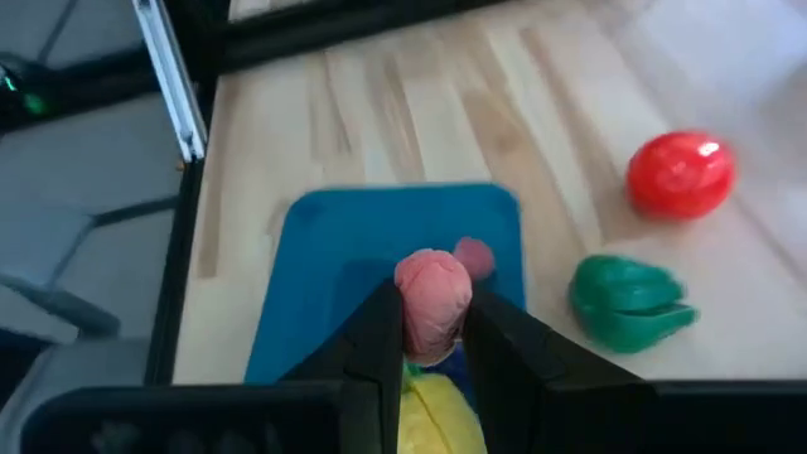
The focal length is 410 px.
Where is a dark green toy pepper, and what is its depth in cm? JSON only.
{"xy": [626, 294], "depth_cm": 20.0}
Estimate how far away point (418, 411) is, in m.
0.18
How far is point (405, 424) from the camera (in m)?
0.18
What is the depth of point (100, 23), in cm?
45.3
